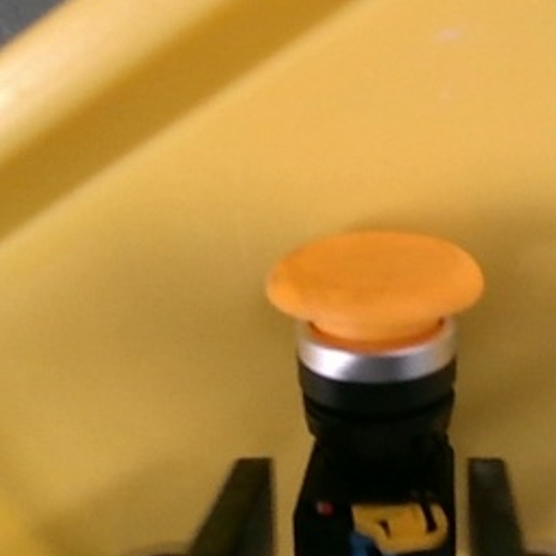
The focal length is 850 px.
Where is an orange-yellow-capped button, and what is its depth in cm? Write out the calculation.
Location: (378, 288)
Endpoints: (267, 289), (482, 289)
Span in the image = 482 - 267 = 215 px
Real span ≈ 3.7 cm
Depth = focal length × real span / span in the image = 850 × 3.7 / 215 = 14.6 cm
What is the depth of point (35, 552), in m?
0.191
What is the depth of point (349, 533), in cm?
14.3
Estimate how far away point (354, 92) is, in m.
0.163
